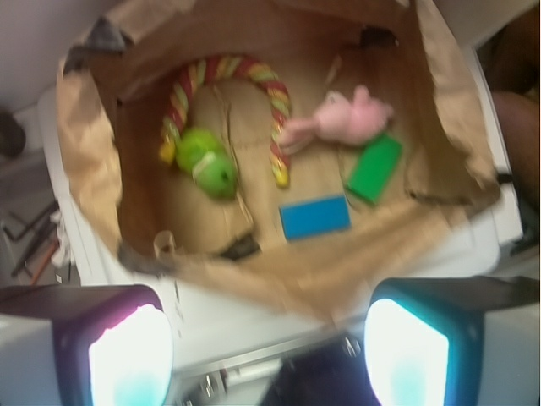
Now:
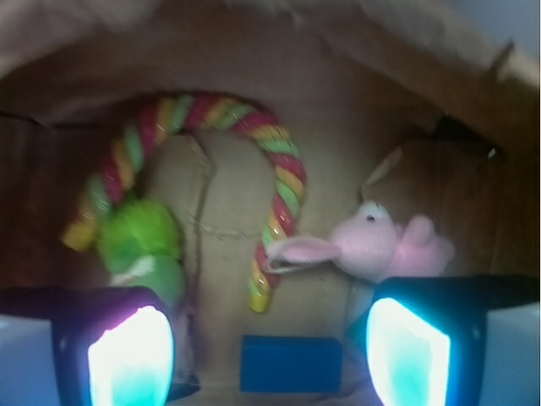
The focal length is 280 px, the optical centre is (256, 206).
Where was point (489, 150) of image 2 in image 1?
[394, 40]
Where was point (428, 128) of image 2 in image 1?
[357, 40]
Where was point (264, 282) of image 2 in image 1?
[282, 165]
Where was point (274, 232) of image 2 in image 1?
[278, 130]
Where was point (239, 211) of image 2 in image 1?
[253, 126]
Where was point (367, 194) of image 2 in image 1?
[329, 91]
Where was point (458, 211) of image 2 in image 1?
[390, 86]
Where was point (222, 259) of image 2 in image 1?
[251, 159]
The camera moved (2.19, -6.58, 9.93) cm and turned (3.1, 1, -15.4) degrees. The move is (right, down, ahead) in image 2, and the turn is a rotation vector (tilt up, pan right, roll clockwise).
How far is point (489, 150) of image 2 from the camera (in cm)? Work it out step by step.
In image 1: (394, 40)
Lens distortion: too large to triangulate
Depth by eye ~ 15.0 cm
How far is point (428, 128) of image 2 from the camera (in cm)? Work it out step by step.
In image 1: (357, 40)
Lens distortion: too large to triangulate
Depth by eye ~ 16.8 cm
